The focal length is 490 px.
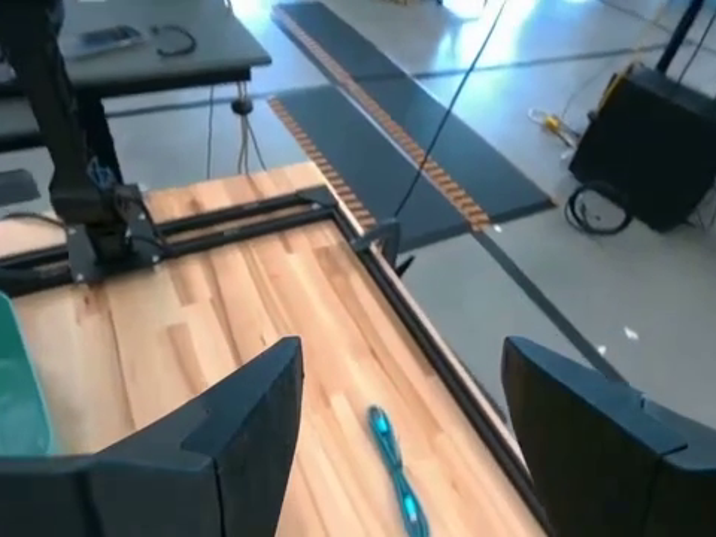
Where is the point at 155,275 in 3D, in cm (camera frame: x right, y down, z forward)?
(-31.7, 1.1, 76.4)

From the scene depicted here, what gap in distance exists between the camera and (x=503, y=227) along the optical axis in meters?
2.300

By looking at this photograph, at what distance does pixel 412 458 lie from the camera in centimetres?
59.9

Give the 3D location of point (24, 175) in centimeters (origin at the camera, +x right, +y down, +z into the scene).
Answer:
(-22.8, -6.4, 33.3)

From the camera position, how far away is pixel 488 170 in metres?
2.634

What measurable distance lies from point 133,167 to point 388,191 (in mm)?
1268

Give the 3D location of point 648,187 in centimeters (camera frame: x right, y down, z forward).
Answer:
(142.7, -39.9, 235.7)

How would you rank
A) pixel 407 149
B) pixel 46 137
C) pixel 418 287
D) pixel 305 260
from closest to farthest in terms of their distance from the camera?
1. pixel 46 137
2. pixel 305 260
3. pixel 418 287
4. pixel 407 149

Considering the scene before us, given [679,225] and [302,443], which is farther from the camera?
[679,225]

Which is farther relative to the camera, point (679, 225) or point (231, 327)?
point (679, 225)

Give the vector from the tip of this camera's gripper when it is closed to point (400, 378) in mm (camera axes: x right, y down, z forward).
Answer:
(48, 134, 571)

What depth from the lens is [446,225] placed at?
2.257m

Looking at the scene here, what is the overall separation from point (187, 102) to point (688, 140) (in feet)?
8.734

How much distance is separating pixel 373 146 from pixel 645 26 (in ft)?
12.009

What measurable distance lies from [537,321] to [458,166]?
1.064m

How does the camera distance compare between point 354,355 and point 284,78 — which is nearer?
point 354,355

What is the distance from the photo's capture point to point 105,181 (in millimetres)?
659

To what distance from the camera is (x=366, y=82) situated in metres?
3.255

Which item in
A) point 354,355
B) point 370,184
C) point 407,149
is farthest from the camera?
point 407,149

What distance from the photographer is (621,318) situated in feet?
6.451

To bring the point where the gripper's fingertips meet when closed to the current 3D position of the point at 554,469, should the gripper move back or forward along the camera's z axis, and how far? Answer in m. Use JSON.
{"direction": "back", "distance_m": 0.025}

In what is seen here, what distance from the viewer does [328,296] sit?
0.771 m

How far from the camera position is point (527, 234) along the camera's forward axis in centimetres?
227.4

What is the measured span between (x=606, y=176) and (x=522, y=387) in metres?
2.756

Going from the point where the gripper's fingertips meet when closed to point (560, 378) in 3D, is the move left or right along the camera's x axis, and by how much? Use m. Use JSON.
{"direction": "right", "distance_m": 0.023}

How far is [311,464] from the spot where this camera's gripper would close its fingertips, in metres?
0.524

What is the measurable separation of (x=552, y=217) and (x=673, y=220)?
585 mm
